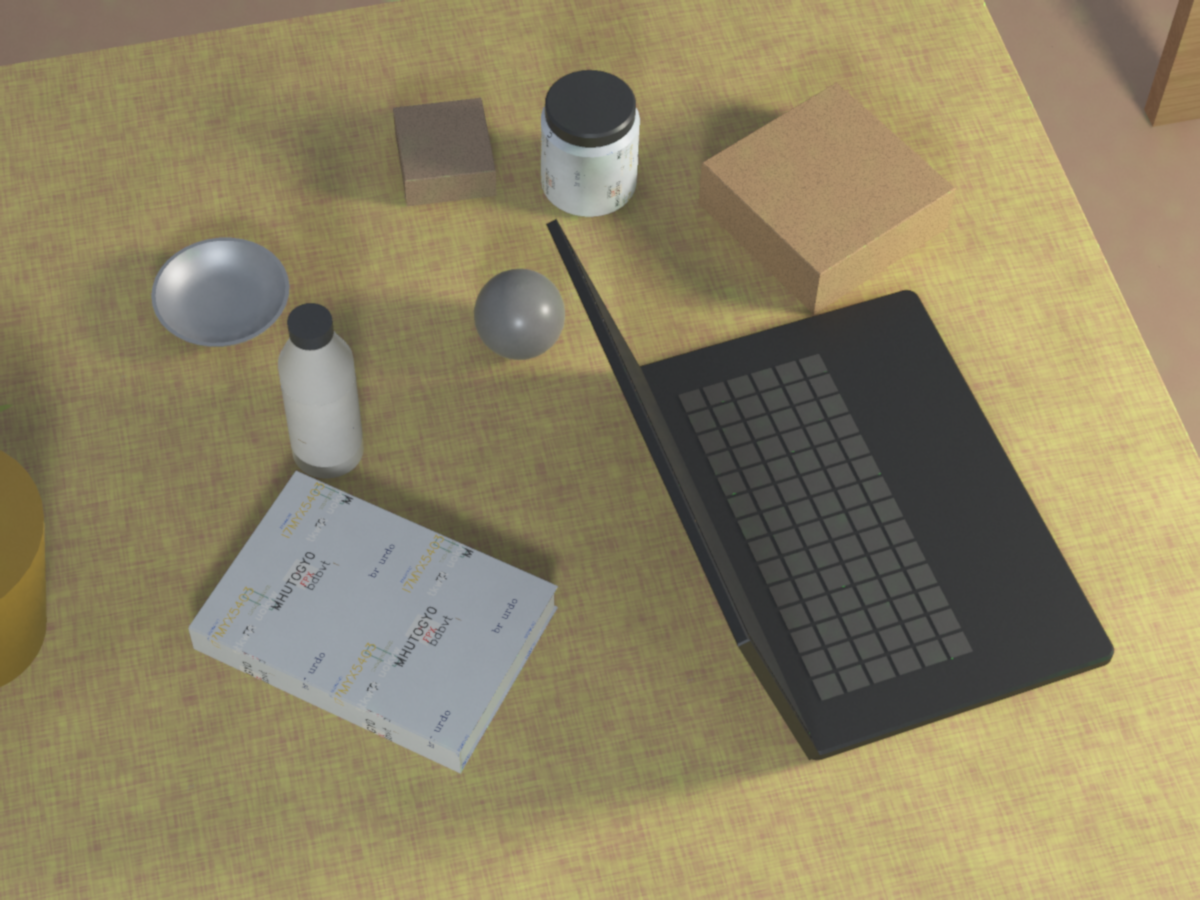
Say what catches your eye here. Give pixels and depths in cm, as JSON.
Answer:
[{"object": "jar", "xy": [589, 143], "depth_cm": 168.7}, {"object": "bowl", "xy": [220, 292], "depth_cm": 170.7}]

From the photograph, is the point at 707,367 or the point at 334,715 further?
the point at 707,367

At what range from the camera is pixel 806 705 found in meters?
1.51

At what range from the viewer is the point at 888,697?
59.84 inches

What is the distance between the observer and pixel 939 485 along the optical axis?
5.296ft

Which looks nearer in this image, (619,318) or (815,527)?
(815,527)

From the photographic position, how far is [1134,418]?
5.460ft

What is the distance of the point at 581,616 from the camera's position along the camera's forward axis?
1.56 meters

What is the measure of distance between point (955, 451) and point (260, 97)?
62.6 cm

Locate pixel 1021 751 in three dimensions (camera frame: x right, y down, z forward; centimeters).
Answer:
(27.9, 20.0, 151.3)

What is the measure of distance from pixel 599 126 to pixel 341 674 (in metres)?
0.46

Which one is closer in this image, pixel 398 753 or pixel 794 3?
pixel 398 753

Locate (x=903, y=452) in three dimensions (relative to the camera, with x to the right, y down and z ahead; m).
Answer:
(0.217, 0.002, 1.629)

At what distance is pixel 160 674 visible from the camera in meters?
1.53

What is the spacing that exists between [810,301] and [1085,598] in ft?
1.01

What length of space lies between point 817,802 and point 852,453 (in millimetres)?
268

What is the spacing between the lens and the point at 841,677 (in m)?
1.53

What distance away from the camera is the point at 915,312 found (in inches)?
66.90
